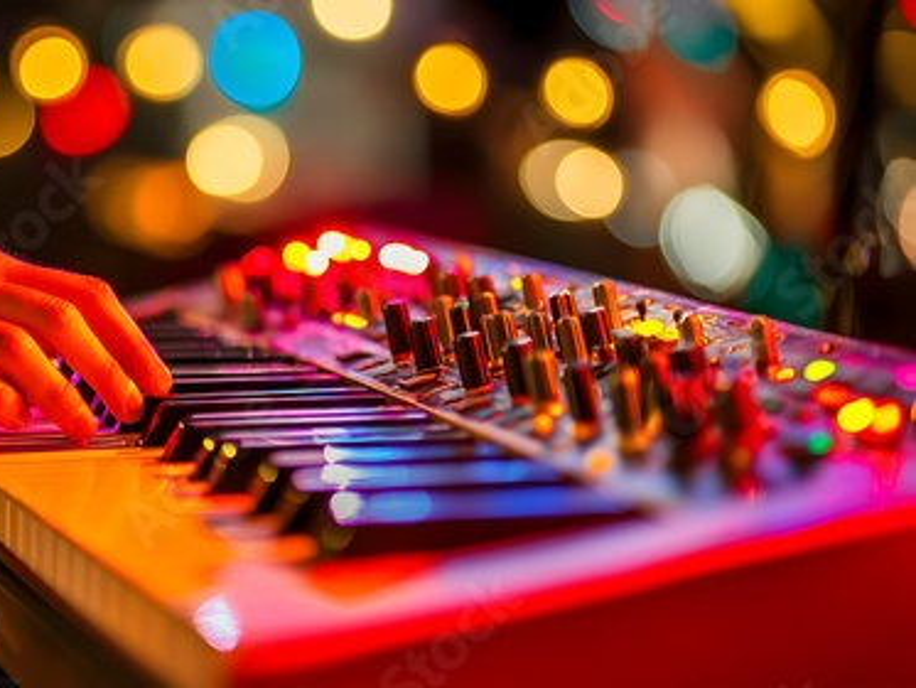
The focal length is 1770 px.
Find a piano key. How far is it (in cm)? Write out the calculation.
Location: (453, 517)
Edges: (305, 527), (634, 512)
Size in pixels = sqrt((634 - 305)^2 + (527 - 512)^2) = 329 px
Actual size: about 8.0 cm
Distance from the camera = focal length * actual size / size in pixels = 1770 * 8.0 / 329 = 43.0 cm
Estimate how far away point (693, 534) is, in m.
0.42
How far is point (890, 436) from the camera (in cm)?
47.2
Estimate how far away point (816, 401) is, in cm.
49.4
